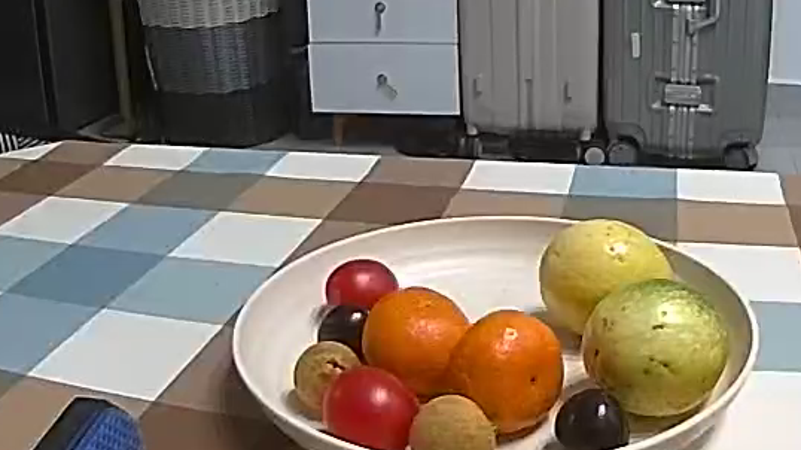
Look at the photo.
### Which direction of camera yaw, right or left, would bring the yellow-green globes closer to the middle of the image?
right

### To widen the gap between the yellow-green globes and the oranges, which way in the picture should the yellow-green globes be slid, left or right?
right

